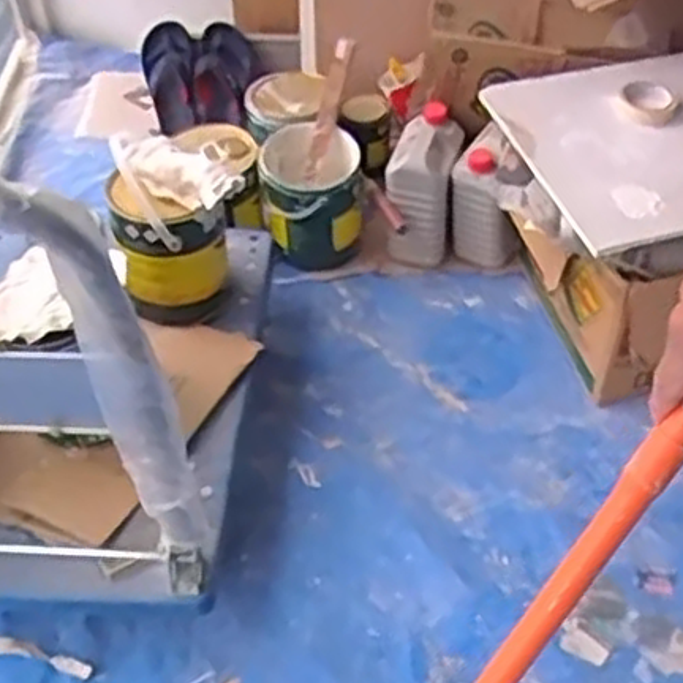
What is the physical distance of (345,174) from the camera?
1666 millimetres

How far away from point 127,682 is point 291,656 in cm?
20.8

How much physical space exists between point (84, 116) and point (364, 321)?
2.420ft

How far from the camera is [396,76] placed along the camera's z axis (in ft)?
6.14

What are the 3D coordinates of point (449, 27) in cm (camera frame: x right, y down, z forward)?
(19.3, -55.7, 183.2)

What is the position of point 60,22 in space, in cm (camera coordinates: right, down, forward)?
(-56.3, -64.0, 212.8)

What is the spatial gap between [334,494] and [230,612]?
0.23m

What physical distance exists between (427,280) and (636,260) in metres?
0.43

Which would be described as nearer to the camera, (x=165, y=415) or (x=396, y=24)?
(x=165, y=415)

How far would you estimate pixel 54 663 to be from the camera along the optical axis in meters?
1.30

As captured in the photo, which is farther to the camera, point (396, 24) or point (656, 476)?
point (396, 24)

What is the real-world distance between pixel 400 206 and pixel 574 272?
321 millimetres

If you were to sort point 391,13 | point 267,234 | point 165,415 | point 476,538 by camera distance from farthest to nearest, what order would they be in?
point 391,13, point 267,234, point 476,538, point 165,415

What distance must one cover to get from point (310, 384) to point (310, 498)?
0.660 feet

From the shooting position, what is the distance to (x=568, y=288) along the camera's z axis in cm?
150.1

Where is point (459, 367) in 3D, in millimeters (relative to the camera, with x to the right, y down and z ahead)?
(187, 41, 1608)

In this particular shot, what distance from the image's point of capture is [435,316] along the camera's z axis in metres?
1.67

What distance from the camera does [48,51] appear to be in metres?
2.07

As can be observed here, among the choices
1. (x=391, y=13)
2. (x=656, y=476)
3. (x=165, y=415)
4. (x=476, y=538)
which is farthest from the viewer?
(x=391, y=13)

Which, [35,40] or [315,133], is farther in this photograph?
[35,40]

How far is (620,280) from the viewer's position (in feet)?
4.60

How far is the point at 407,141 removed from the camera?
166.8cm

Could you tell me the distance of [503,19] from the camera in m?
1.85
